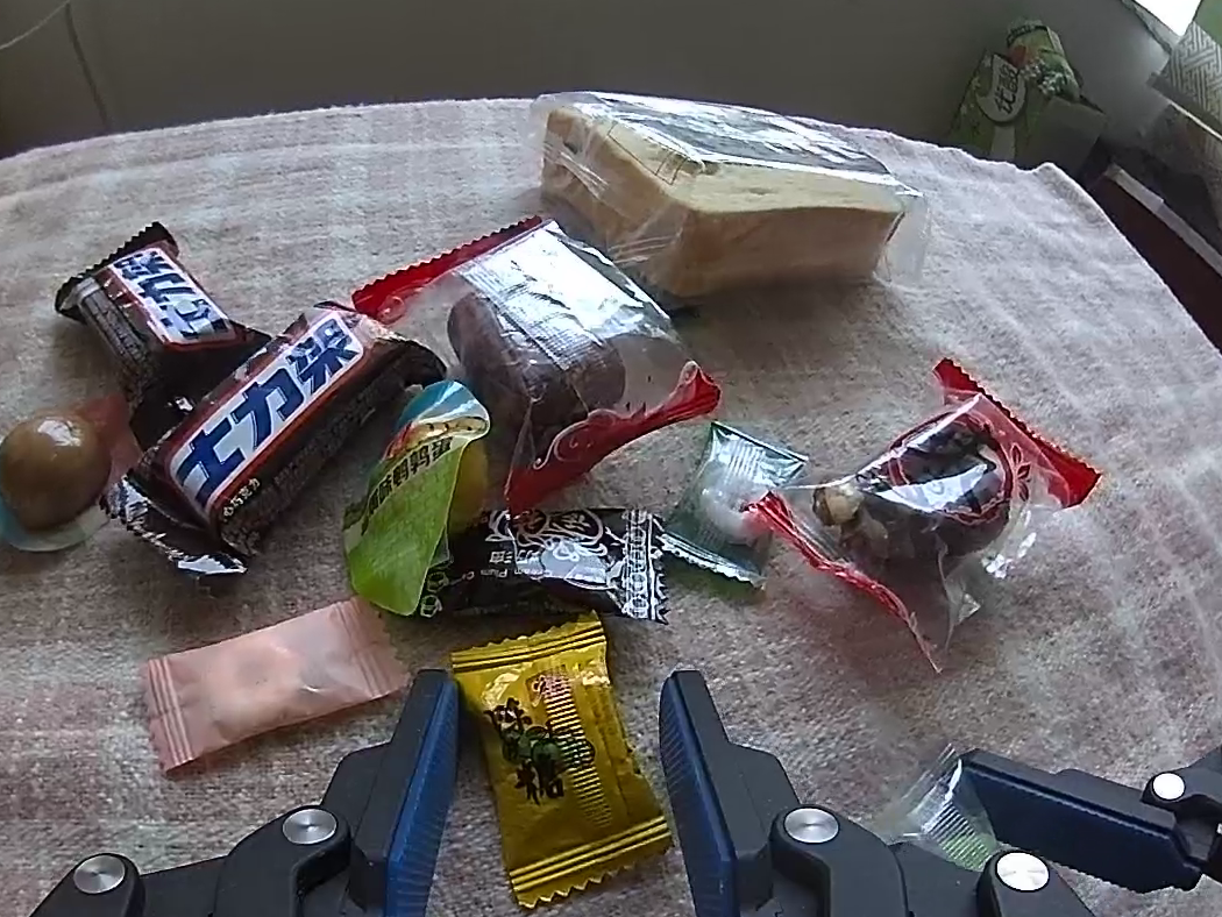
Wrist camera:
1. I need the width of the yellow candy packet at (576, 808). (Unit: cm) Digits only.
2.4
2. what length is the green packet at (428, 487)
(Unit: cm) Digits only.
4.4
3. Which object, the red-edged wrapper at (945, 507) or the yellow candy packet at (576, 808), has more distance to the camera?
red-edged wrapper
